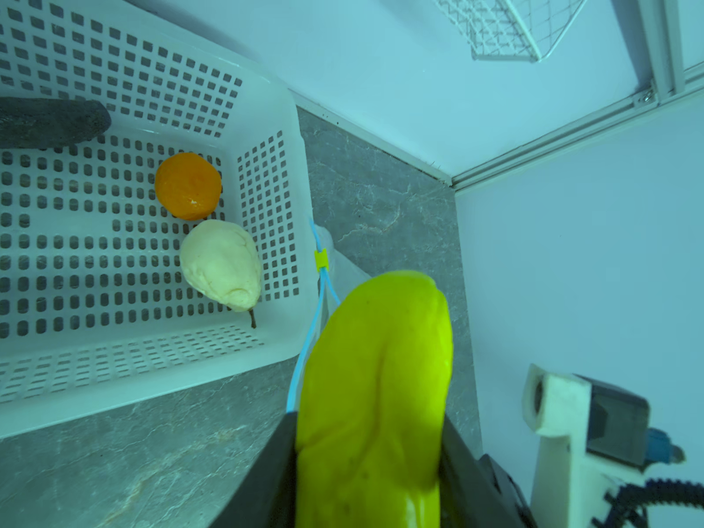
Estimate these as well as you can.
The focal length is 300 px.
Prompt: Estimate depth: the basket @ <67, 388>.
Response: approx. 18.1 centimeters

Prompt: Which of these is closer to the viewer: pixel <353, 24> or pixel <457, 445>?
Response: pixel <457, 445>

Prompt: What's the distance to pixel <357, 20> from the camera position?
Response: approx. 37.2 centimeters

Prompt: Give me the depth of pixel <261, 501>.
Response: approx. 6.1 centimeters

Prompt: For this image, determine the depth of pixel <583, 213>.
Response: approx. 57.2 centimeters

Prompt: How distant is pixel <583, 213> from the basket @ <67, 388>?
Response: approx. 75.5 centimeters

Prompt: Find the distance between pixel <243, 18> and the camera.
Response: approx. 36.2 centimeters

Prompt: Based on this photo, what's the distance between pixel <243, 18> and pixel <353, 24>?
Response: approx. 13.5 centimeters

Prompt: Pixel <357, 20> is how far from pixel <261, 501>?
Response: approx. 45.7 centimeters

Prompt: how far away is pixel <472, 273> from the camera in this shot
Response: approx. 72.2 centimeters

